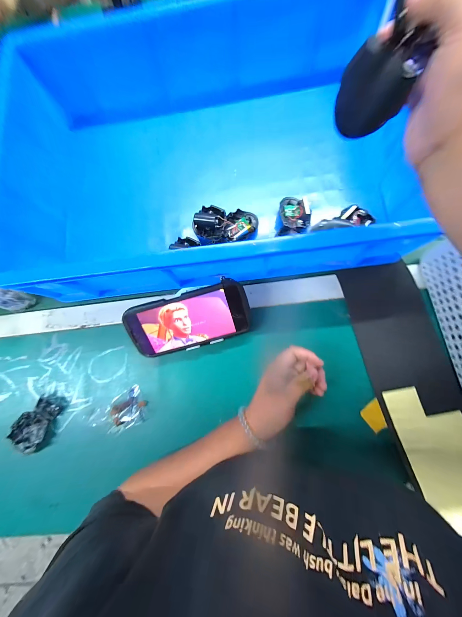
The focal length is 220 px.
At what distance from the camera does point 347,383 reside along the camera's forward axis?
330 mm

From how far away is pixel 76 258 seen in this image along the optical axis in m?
0.421

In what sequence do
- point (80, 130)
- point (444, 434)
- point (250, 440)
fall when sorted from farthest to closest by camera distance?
point (80, 130) > point (444, 434) > point (250, 440)

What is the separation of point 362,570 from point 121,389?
13.32 inches

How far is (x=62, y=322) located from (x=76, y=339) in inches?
1.87

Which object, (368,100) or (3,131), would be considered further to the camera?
(3,131)

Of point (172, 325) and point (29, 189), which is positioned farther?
point (29, 189)

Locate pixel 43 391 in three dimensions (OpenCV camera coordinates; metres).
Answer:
(-0.305, 0.135, 0.357)

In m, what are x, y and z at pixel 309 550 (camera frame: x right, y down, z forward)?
(0.062, 0.192, 0.175)

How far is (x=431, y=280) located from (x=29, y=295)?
0.645m

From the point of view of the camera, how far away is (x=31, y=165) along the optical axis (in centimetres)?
35.6

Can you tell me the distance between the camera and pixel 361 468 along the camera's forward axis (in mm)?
275

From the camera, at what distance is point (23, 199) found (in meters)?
0.334

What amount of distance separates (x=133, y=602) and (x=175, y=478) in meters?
0.096

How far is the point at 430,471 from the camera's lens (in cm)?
27.8

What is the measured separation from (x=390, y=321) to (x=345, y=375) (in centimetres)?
10.6

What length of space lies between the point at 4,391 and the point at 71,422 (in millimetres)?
127

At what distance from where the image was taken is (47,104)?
39.4 cm

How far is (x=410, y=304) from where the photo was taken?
12.84 inches

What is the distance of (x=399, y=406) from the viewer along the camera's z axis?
0.309 metres

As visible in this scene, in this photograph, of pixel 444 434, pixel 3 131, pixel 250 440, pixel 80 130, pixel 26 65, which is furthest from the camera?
pixel 80 130

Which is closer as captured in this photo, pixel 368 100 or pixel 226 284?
pixel 368 100

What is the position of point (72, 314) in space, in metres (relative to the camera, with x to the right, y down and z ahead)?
(-0.276, 0.011, 0.382)
